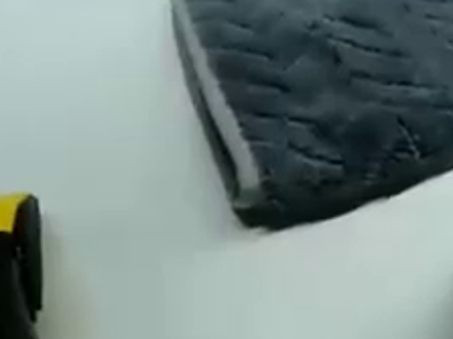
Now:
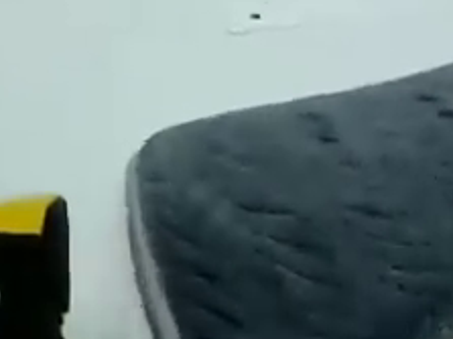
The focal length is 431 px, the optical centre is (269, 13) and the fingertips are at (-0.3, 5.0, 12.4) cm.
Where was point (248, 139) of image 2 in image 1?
out of view
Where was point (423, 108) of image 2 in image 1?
out of view
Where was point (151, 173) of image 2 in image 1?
out of view
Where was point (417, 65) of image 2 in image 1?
out of view
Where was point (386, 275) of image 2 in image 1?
[448, 49]
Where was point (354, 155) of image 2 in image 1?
out of view
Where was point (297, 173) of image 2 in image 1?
out of view
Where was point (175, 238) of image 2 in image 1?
[225, 23]
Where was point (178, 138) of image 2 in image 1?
out of view
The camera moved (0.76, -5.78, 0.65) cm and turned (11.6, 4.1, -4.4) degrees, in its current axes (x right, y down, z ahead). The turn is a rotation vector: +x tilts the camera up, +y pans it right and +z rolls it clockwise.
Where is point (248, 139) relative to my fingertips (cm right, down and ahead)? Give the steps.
In image 1: out of view, so can't triangulate
Depth ≈ 22.7 cm
Right of the camera ≈ -1.1 cm
Down from the camera ≈ 6.8 cm
From the fingertips = (right, down, depth) - fingertips = (-1.1, 6.8, 22.7) - (-0.3, 5.0, 12.4) = (-0.8, 1.8, 10.3) cm
Would the fingertips close on that exact spot? no
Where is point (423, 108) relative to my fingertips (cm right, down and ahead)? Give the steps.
In image 1: out of view, so can't triangulate
Depth ≈ 25.8 cm
Right of the camera ≈ 9.8 cm
Down from the camera ≈ 6.0 cm
From the fingertips = (right, down, depth) - fingertips = (9.8, 6.0, 25.8) - (-0.3, 5.0, 12.4) = (10.1, 1.0, 13.4) cm
Would the fingertips close on that exact spot? no
